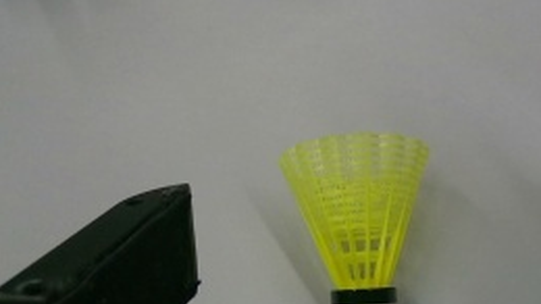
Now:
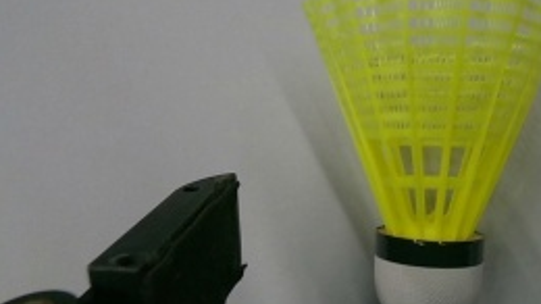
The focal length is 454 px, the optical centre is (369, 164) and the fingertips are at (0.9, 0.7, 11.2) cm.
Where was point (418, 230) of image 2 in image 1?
[356, 284]
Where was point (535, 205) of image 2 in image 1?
[429, 269]
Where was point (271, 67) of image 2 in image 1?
[250, 198]
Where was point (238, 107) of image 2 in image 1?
[228, 224]
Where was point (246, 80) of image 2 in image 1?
[233, 207]
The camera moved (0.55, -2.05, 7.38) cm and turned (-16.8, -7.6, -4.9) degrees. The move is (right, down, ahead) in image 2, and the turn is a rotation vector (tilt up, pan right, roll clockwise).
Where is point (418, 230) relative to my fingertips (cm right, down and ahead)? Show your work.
Same point in image 1: (356, 284)
Lens distortion: small
Without the rotation = (356, 284) rotated by (16.8, 7.6, 4.9) degrees = (412, 149)
Parallax in y = 149 - 230 = -81 px
Pixels from centre = 149 - 164 = -15 px
Depth = (focal length * move down - pixels from centre * move ahead) / parallax = (454 * (-2.05) - (-15) * 7.38) / (-81) = (-930.7 - (-110.7)) / (-81) = -820 / (-81) = 10.1 cm
Right of the camera = (x - centre x) * depth / focal length = (418 - 369) * 10.1 / 454 = 1.1 cm
Down from the camera = (y - centre y) * depth / focal length = (230 - 164) * 10.1 / 454 = 1.5 cm
Offset = (right, down, depth) - fingertips = (1.1, 1.5, 10.1) - (0.9, 0.7, 11.2) = (0.2, 0.8, -1.1) cm
Between the fingers? yes
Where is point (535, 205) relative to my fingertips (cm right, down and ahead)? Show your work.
Same point in image 1: (429, 269)
Lens distortion: small
Without the rotation = (429, 269) rotated by (16.8, 7.6, 4.9) degrees = (486, 142)
Parallax in y = 142 - 205 = -63 px
Pixels from centre = 142 - 164 = -22 px
Depth = (focal length * move down - pixels from centre * move ahead) / parallax = (454 * (-2.05) - (-22) * 7.38) / (-63) = (-930.7 - (-162.36)) / (-63) = -768.34 / (-63) = 12.2 cm
Right of the camera = (x - centre x) * depth / focal length = (535 - 369) * 12.2 / 454 = 4.5 cm
Down from the camera = (y - centre y) * depth / focal length = (205 - 164) * 12.2 / 454 = 1.1 cm
Offset = (right, down, depth) - fingertips = (4.5, 1.1, 12.2) - (0.9, 0.7, 11.2) = (3.6, 0.4, 1.0) cm
Between the fingers? maybe
